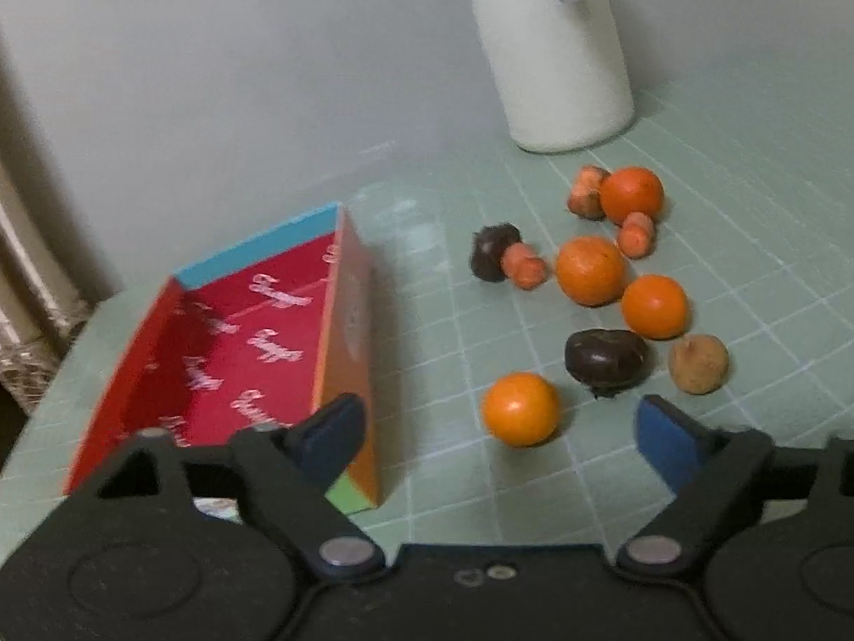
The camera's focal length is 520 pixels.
If depth is the z coordinate along the optical axis, pointing away from the lens, is the depth of the dark fruit located at (x=606, y=360) lower than that of the white jug?
A: yes
B: no
-> A
If each had a box made to fit it snugly and you swapped their boxes, which would not fit in its new box, the white jug or the dark fruit located at (x=606, y=360)?
A: the dark fruit
B: the white jug
-> B
Advising a photographer using on-camera flash on two matching objects: which risks being overexposed, the dark fruit located at (x=606, y=360) or the white jug?
A: the dark fruit
B: the white jug
-> A
Compared with the spot now at the image centre, does the dark fruit located at (x=606, y=360) slip out of the picture later or earlier when the camera turns right?
A: earlier
B: later
-> B
Would a sleeve tailored to the dark fruit located at (x=606, y=360) be too loose on the white jug?
A: no
B: yes
-> A
If a horizontal line swept up the image from its bottom edge, which would it touch first, the white jug or the dark fruit located at (x=606, y=360)?
A: the white jug
B: the dark fruit
-> B
